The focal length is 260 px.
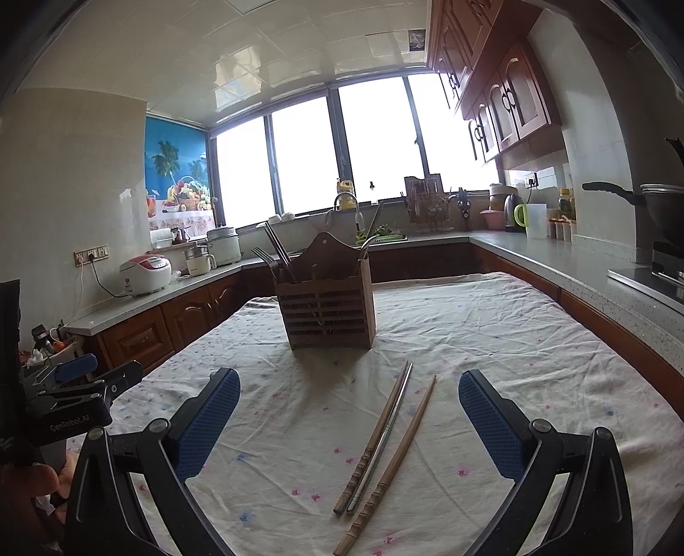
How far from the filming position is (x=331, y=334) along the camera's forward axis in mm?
427

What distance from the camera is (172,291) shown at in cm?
110.7

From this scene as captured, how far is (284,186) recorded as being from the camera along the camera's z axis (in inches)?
89.39

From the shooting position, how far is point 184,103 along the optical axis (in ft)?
4.945

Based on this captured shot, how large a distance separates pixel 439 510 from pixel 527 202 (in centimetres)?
179.7

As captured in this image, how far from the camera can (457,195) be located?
160.7cm

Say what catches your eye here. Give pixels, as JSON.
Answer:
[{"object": "kettle", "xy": [511, 212]}, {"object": "wok", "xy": [661, 205]}]

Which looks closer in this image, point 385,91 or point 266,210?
point 385,91

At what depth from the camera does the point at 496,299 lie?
1.682 ft

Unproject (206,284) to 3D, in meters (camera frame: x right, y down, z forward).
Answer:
(-0.811, -0.053, 1.362)

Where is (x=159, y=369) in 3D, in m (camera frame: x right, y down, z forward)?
(-0.375, 0.152, 0.412)

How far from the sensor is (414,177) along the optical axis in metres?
1.760

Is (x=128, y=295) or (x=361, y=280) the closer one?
(x=361, y=280)

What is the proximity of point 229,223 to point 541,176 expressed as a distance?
2744 mm

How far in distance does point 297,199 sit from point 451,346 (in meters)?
2.212

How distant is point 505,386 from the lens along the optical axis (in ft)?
0.819

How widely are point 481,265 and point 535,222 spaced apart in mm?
352

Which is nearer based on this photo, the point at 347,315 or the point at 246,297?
the point at 347,315
